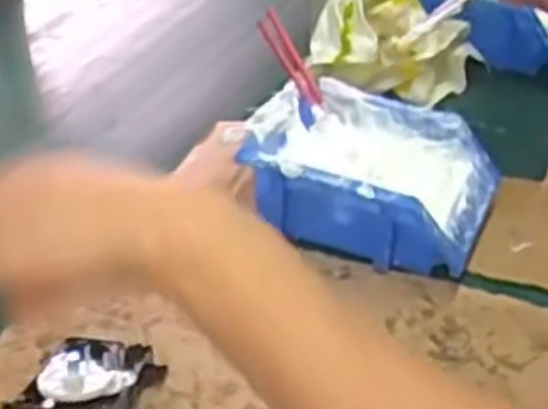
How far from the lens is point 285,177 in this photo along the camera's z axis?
2.437 feet

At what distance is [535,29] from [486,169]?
10.63 inches

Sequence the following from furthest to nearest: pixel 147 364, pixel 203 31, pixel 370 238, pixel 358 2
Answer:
pixel 203 31, pixel 358 2, pixel 370 238, pixel 147 364

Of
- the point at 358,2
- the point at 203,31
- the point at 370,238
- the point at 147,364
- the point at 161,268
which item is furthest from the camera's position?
the point at 203,31

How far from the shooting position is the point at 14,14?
4.157ft

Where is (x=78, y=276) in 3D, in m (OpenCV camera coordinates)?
(-0.094, 0.035, 0.473)

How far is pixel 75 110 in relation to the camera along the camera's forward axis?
1.019 m

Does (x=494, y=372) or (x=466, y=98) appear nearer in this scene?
(x=494, y=372)

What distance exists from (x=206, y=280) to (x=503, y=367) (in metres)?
0.316

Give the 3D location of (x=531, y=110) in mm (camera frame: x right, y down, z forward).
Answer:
(264, -97, 1006)

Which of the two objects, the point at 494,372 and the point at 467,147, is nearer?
the point at 494,372

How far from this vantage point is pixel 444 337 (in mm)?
697

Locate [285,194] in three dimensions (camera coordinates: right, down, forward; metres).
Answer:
(0.009, -0.008, 0.756)

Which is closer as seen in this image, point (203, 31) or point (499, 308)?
point (499, 308)

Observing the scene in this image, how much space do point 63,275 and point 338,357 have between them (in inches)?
5.62

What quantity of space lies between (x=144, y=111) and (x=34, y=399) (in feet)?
1.432

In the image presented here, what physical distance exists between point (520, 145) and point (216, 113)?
0.979 ft

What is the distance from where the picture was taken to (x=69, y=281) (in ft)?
1.556

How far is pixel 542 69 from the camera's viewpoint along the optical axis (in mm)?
1021

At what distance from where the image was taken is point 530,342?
2.262 feet

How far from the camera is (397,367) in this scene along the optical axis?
414 mm

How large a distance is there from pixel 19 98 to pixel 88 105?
16.0 cm

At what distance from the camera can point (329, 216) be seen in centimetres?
75.7
